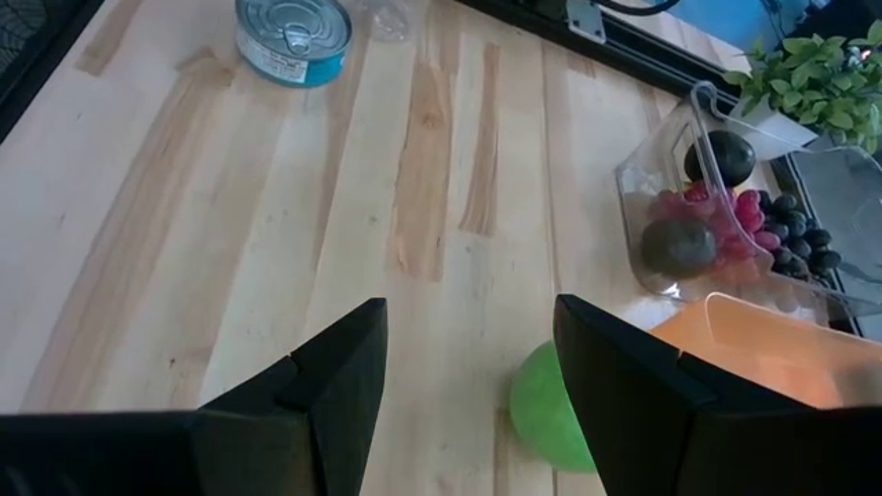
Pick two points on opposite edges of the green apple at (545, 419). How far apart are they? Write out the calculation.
True span ≈ 6.3 cm
Edge pixels: (526, 360), (561, 468)
Apparent span = √((561 - 526)² + (468 - 360)²) = 114 px
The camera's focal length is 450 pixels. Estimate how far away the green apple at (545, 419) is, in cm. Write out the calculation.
Distance from the camera = focal length × true span / apparent span = 450 × 6.3 / 114 = 24.9 cm
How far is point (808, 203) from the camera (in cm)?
53.7
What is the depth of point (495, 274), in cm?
34.4
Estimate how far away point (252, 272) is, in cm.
27.6
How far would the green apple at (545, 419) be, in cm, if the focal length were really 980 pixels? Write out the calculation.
Distance from the camera = focal length × true span / apparent span = 980 × 6.3 / 114 = 54.2 cm
